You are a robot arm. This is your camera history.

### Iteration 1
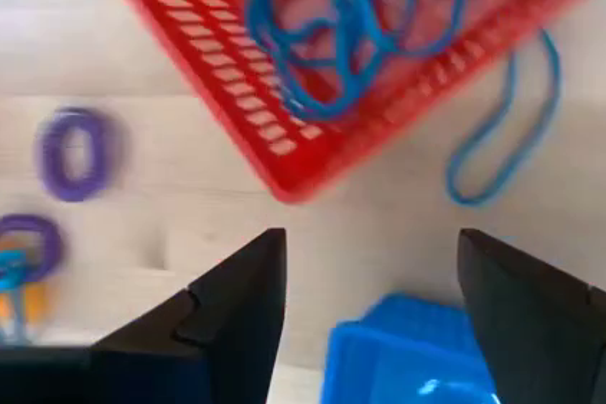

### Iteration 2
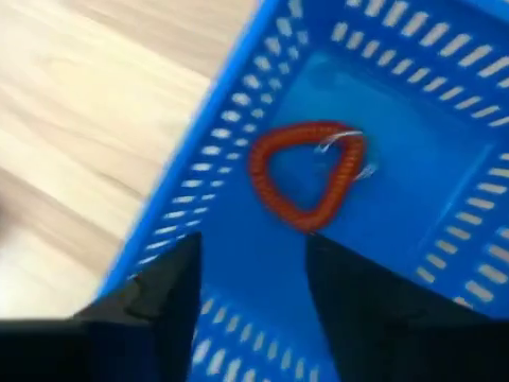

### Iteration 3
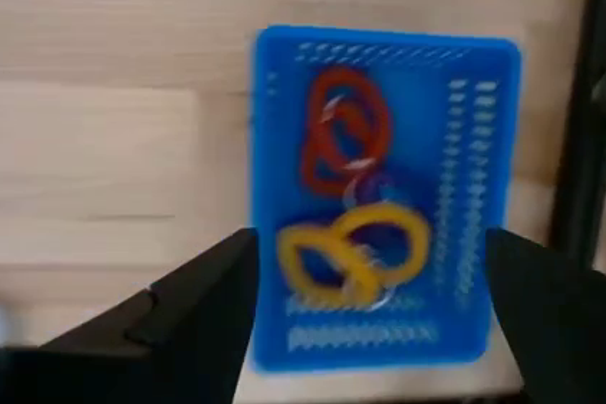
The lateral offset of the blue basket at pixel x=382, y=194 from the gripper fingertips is 0.6 inches to the right.
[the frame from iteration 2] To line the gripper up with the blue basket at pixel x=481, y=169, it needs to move 4.0 inches to the right.
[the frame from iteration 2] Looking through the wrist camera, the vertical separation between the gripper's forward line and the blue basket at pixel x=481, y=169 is 0.5 inches up.
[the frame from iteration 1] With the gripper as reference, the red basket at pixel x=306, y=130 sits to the left.
